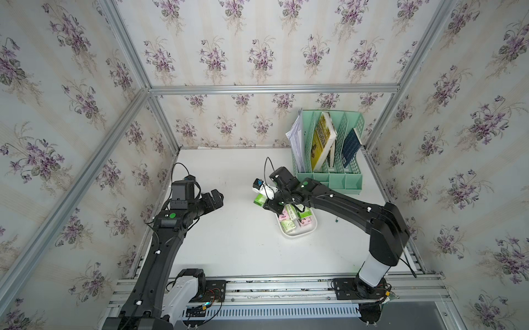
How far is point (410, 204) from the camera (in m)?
0.94
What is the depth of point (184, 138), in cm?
121.4
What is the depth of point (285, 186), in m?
0.66
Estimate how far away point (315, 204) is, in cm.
57.1
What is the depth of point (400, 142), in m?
1.00
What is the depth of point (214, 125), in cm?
115.3
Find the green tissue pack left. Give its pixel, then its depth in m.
(288, 225), 0.885 m
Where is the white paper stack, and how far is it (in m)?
(295, 134), 0.879 m
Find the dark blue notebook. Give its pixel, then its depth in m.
(352, 144), 1.061 m
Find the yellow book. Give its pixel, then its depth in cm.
(325, 134), 96.1 cm
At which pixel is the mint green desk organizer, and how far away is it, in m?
(334, 172), 1.116 m
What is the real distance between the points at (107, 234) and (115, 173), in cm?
22.8
